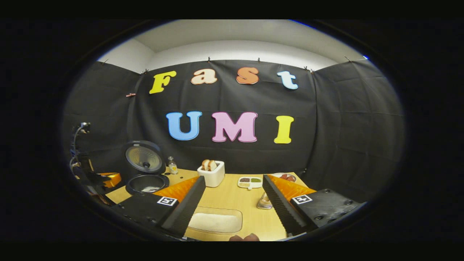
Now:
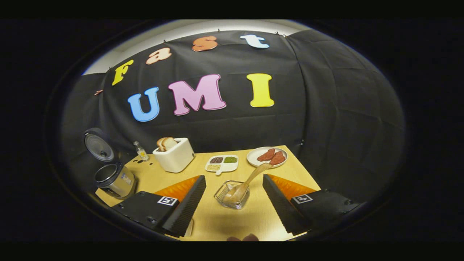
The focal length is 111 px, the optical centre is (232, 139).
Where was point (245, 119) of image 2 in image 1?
[268, 152]
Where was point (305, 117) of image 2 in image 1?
[310, 151]
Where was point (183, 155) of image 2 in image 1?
[221, 174]
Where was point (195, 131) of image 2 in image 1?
[226, 156]
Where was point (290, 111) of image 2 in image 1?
[300, 147]
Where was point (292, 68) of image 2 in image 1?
[310, 110]
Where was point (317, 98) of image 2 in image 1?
[322, 137]
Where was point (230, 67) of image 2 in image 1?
[265, 107]
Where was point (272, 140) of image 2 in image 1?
[284, 168]
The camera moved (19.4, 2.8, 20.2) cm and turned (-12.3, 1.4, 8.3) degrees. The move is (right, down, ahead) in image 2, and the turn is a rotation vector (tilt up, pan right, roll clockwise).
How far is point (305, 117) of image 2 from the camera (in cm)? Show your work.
In image 1: (310, 151)
Lens distortion: too large to triangulate
Estimated depth ≈ 66.3 cm
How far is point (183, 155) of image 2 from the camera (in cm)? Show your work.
In image 1: (221, 174)
Lens distortion: too large to triangulate
Estimated depth ≈ 53.0 cm
